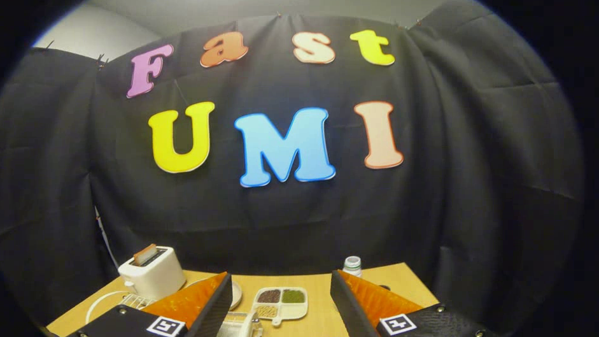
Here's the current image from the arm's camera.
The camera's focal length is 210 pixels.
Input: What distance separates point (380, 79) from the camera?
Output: It's about 751 millimetres away.
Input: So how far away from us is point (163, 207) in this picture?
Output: 721 millimetres from the camera.
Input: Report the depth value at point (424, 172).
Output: The depth is 742 millimetres.
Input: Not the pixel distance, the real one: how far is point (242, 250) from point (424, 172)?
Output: Roughly 819 millimetres.
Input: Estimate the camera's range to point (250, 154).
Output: Roughly 739 millimetres.
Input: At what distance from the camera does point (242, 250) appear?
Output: It's 738 millimetres away.
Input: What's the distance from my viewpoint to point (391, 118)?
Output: Approximately 749 millimetres.
